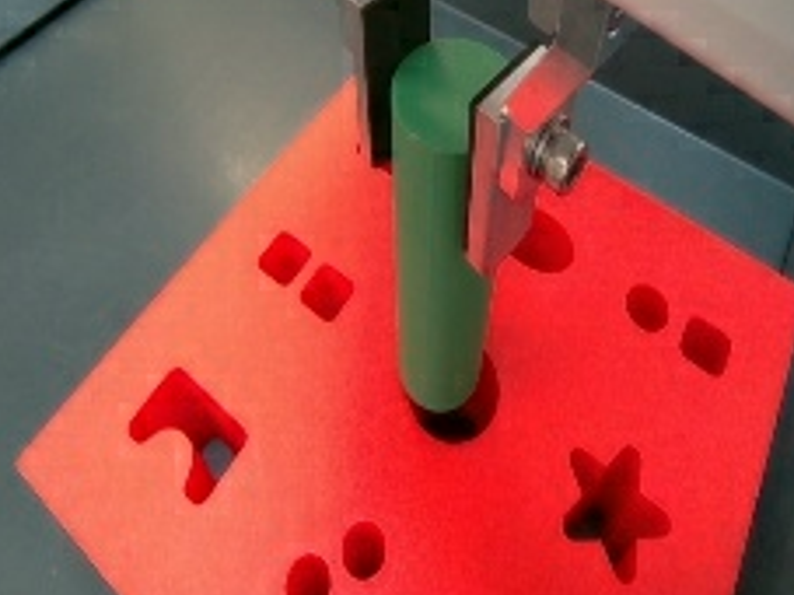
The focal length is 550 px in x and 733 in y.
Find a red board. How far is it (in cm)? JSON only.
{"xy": [571, 565], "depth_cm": 18.4}
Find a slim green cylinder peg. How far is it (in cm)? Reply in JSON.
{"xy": [442, 302], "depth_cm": 16.3}
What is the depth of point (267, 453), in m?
0.20
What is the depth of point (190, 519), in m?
0.19
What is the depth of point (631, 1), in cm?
7.1
